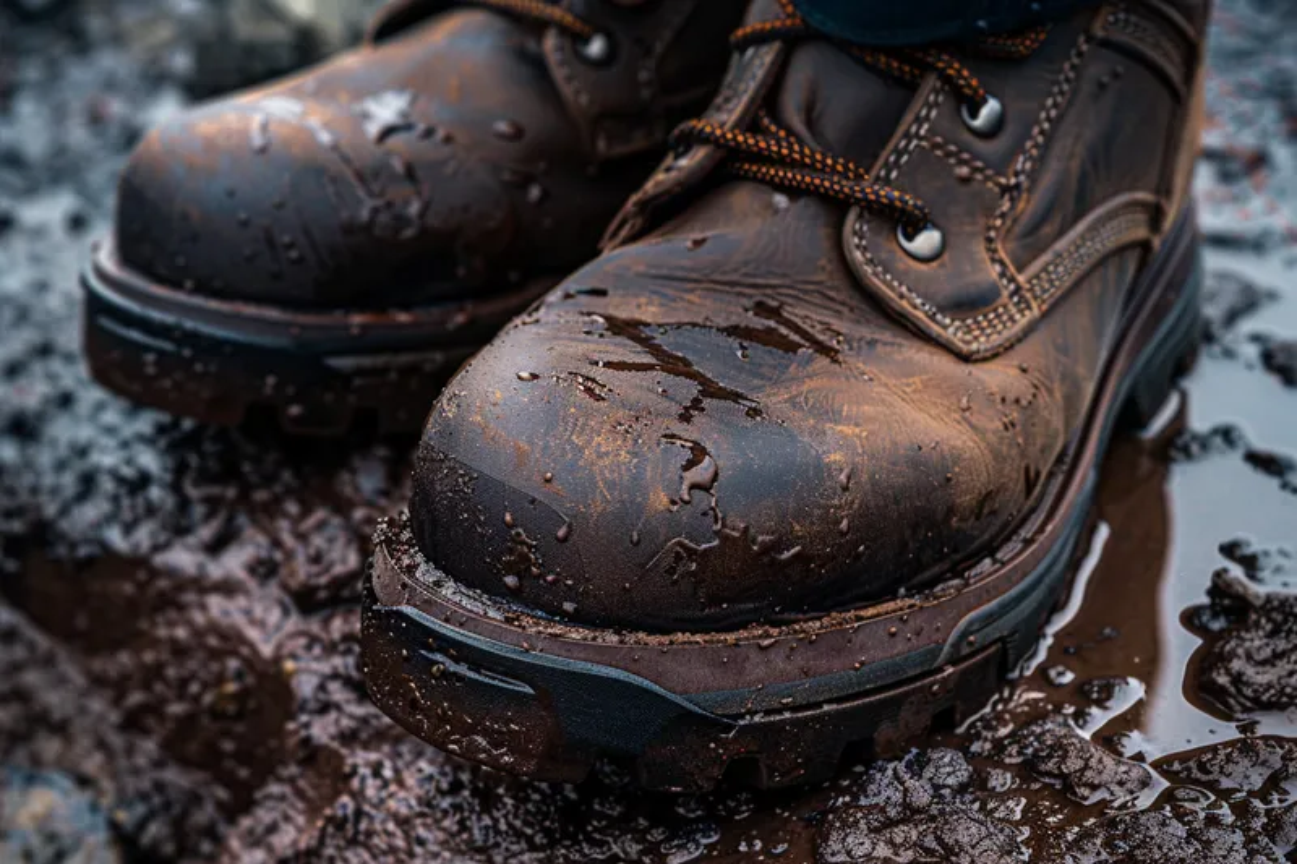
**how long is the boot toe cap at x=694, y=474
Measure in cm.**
10.6

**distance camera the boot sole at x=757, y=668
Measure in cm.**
34.8

